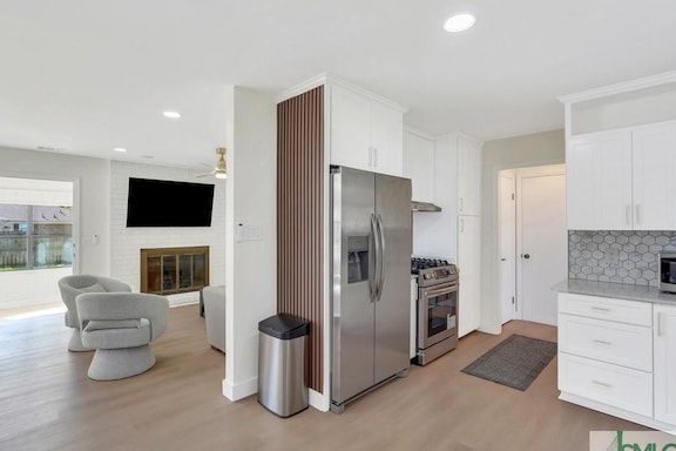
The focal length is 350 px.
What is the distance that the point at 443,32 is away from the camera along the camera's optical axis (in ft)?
6.73

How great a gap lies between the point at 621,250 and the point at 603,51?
1.78 m

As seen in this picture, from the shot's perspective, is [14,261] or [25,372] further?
[14,261]

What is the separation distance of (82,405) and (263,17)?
10.1 feet

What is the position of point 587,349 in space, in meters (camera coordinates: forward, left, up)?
(2.68, -1.89, -0.94)

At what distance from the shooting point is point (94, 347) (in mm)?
3170

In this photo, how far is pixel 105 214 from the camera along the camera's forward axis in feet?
19.2

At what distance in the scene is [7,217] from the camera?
245 inches

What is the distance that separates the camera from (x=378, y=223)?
2.91 m

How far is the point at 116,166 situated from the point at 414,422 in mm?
5995

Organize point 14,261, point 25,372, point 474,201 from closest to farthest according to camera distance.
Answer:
point 25,372, point 474,201, point 14,261

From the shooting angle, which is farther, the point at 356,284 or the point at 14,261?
the point at 14,261

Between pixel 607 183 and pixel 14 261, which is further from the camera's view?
pixel 14 261

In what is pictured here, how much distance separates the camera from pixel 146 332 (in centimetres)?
339

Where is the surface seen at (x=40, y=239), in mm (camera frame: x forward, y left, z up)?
(6557, 5596, -256)

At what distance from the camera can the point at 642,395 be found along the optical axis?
2.44 metres

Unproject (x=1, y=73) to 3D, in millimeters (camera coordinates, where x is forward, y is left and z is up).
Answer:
(2576, 2468, 1114)

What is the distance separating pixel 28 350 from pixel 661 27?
617 centimetres

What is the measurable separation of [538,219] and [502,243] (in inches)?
26.5

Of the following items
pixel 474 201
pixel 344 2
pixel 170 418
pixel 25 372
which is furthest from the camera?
pixel 474 201

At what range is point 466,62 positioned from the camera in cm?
244

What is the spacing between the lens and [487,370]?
3.40 m

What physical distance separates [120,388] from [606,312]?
397 cm
